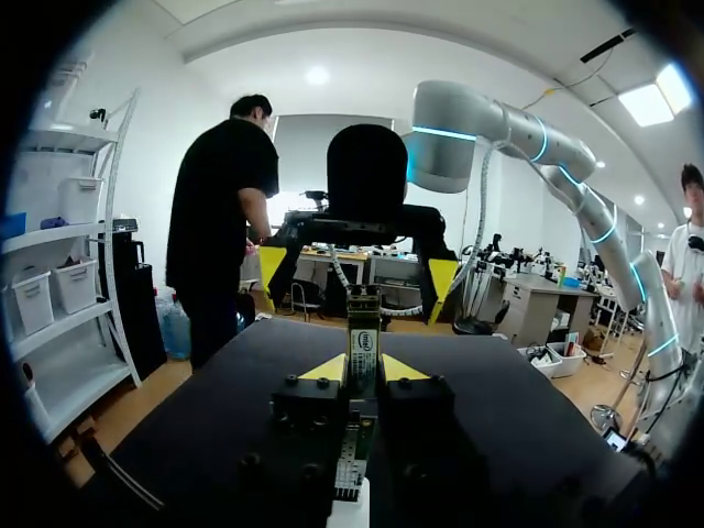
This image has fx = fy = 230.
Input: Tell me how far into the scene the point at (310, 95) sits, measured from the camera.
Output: That's 2.1 m.
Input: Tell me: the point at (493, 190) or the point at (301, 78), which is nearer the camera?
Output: Looks like the point at (301, 78).
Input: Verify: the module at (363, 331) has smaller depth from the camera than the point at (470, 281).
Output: Yes.
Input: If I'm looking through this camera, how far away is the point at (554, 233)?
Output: I'd estimate 2.3 m.
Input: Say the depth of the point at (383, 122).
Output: Its depth is about 2.6 m.
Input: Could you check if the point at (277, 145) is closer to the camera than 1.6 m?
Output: No.
